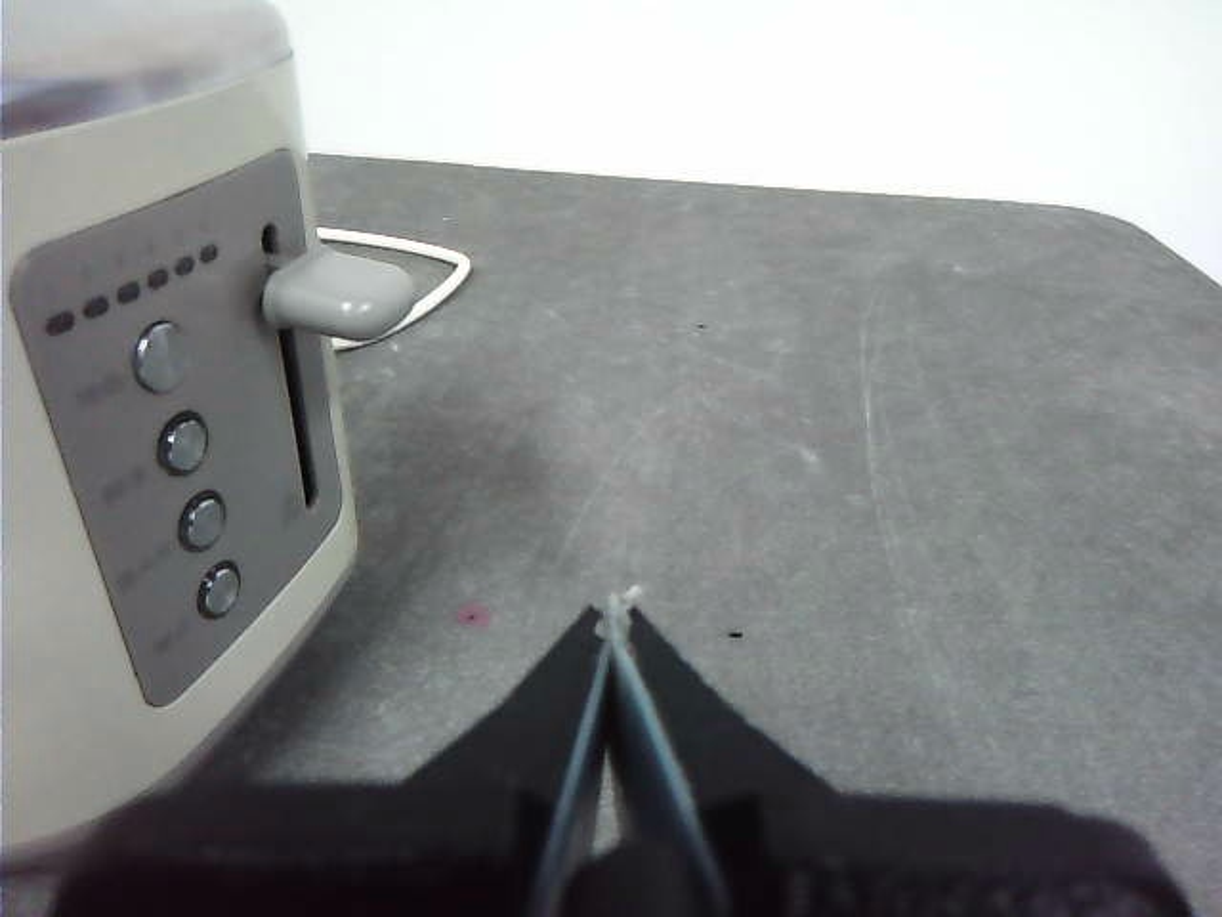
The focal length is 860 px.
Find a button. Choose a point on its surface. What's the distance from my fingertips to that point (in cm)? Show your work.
Where the fingertips would meet: pixel (625, 622), depth ≈ 13.4 cm
Button: pixel (159, 362), depth ≈ 17.1 cm
Ahead = object depth - fingertip depth = 17.1 - 13.4 = 3.7 cm
Right of the fingertips ≈ -9.2 cm
Down from the fingertips ≈ -4.5 cm
Total distance = √(ahead² + right² + down²) = √(3.7² + (-9.2)² + (-4.5)²) = 10.9 cm
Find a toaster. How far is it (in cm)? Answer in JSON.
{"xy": [180, 524], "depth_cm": 18.7}
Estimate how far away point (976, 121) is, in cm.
69.1
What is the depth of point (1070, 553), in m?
0.339
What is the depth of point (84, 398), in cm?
15.7
